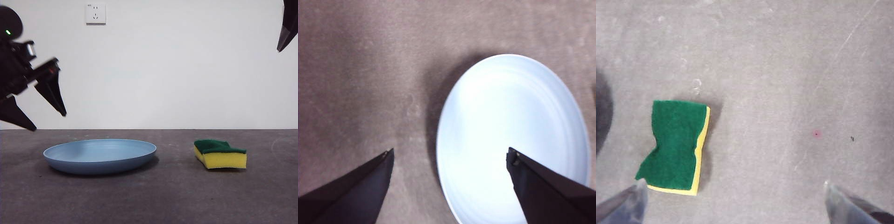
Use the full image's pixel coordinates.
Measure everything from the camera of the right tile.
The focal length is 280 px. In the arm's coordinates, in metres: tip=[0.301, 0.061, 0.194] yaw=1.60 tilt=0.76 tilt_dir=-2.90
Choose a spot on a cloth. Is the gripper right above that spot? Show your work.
Cloth: at (673, 146)
Where the gripper would land: (767, 219)
Gap right in the image ≈ -0.100 m
Gap up in the image ≈ 0.075 m
Image right, in the arm's axes = (cos(yaw), sin(yaw)) = (cos(1.60), sin(1.60)) = (-0.029, 1.000)
Image up, in the arm's axes = (-sin(yaw), cos(yaw)) = (-1.000, -0.029)
Move = gap right × image right + gap up × image up = -0.100 × (-0.029, 1.000) + 0.075 × (-1.000, -0.029) = (-0.072, -0.102) m
New position = tip + move = (0.301, 0.061) + (-0.072, -0.102) = (0.229, -0.041) m
Distance to move = √((-0.072)² + (-0.102)²) = 0.125 m
Lined up (within 0.02 m)? 0.125 ≥ 0.02, so no
